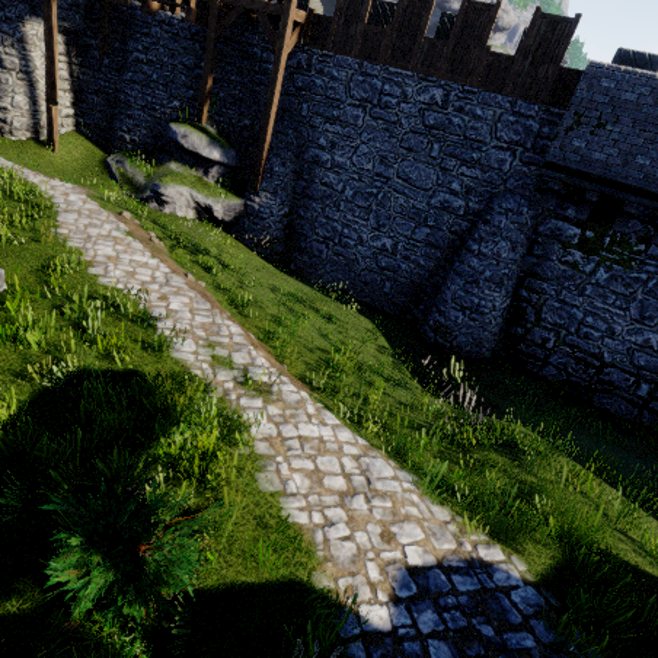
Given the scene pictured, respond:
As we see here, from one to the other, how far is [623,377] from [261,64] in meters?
16.0

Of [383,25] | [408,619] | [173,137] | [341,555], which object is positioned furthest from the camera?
[383,25]

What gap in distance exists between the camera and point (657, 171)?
12.2 m

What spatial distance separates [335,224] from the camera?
17364 mm

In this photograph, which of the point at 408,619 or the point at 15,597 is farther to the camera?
the point at 408,619

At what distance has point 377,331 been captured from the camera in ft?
49.8

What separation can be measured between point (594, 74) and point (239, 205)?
1162 cm

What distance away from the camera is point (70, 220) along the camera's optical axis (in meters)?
11.3

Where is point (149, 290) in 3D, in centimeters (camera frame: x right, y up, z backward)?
(-377, 82, -948)

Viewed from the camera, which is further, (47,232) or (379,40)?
(379,40)

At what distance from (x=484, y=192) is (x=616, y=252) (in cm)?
405

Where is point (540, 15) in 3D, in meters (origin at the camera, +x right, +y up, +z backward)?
(5.67, 8.47, -12.40)

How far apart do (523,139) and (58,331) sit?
43.1ft

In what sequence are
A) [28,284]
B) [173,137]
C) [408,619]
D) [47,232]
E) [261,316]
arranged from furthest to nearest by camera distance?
[173,137], [261,316], [47,232], [28,284], [408,619]

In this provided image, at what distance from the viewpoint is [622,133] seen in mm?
12237

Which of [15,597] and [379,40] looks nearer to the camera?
[15,597]

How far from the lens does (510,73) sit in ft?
43.1

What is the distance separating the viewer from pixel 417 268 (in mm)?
16528

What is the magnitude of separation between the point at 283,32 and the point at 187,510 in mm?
14751

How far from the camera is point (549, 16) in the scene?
1234cm

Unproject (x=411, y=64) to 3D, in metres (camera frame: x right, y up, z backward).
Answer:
(2.53, 8.24, -14.19)

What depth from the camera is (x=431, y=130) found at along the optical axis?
1469 centimetres

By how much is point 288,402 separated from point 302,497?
1.86m
